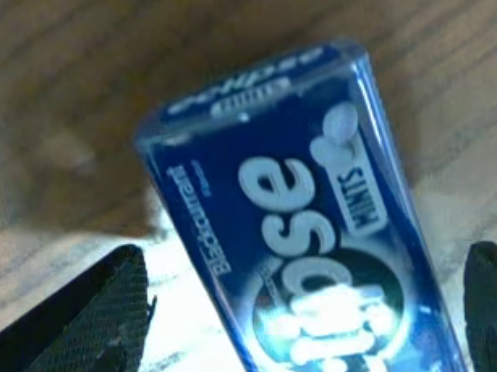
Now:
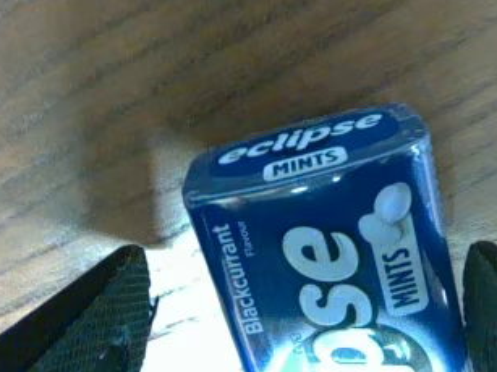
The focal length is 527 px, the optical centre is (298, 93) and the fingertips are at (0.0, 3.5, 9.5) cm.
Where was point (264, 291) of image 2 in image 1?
[226, 228]
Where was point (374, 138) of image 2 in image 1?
[316, 65]
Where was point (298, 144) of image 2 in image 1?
[244, 84]
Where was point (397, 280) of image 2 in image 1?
[355, 200]
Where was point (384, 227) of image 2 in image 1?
[335, 149]
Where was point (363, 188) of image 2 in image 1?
[309, 112]
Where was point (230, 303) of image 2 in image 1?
[195, 245]
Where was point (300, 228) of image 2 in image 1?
[254, 159]
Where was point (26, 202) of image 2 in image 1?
out of view
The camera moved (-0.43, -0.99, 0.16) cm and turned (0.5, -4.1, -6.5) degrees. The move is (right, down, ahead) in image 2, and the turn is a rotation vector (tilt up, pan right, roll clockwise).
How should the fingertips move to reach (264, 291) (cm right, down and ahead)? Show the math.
Match in image 1: (226, 228)
Lens distortion: small
Without the rotation = (226, 228) rotated by (-0.5, 4.1, 6.5) degrees = (249, 225)
Shift in y = 225 - 291 = -66 px
Pixels from centre = 225 - 93 = 132 px
Depth = (focal length * move down - pixels from centre * move ahead) / shift = (527 * (-0.99) - 132 * 0.16) / (-66) = (-521.73 - 21.12) / (-66) = -542.85 / (-66) = 8.2 cm
Right of the camera = (x - centre x) * depth / focal length = (264 - 298) * 8.2 / 527 = -0.5 cm
Down from the camera = (y - centre y) * depth / focal length = (291 - 93) * 8.2 / 527 = 3.1 cm
From the fingertips = (right, down, depth) - fingertips = (-0.5, 3.1, 8.2) - (0.0, 3.5, 9.5) = (-0.5, -0.4, -1.3) cm
Between the fingers? yes
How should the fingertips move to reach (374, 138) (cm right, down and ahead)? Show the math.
Match in image 1: (316, 65)
Lens distortion: small
Without the rotation = (316, 65) rotated by (-0.5, 4.1, 6.5) degrees = (357, 74)
Shift in y = 74 - 138 = -64 px
Pixels from centre = 74 - 93 = -19 px
Depth = (focal length * move down - pixels from centre * move ahead) / shift = (527 * (-0.99) - (-19) * 0.16) / (-64) = (-521.73 - (-3.04)) / (-64) = -518.69 / (-64) = 8.1 cm
Right of the camera = (x - centre x) * depth / focal length = (374 - 298) * 8.1 / 527 = 1.2 cm
Down from the camera = (y - centre y) * depth / focal length = (138 - 93) * 8.1 / 527 = 0.7 cm
From the fingertips = (right, down, depth) - fingertips = (1.2, 0.7, 8.1) - (0.0, 3.5, 9.5) = (1.2, -2.8, -1.4) cm
Between the fingers? no
